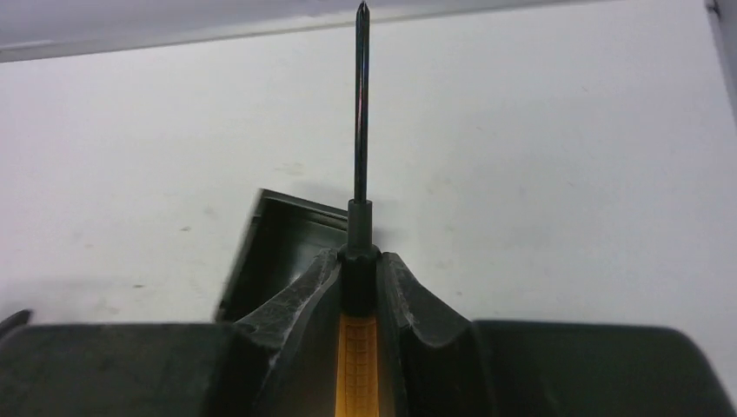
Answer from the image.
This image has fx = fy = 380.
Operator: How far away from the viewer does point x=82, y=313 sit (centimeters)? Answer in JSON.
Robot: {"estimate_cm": 47.7}
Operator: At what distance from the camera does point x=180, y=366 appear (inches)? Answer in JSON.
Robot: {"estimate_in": 1.2}
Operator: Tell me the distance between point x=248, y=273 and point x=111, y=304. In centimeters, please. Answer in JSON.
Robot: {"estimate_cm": 22.0}
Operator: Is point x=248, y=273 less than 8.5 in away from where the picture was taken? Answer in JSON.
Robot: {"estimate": false}
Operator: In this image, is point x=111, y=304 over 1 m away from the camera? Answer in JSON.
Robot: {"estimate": false}
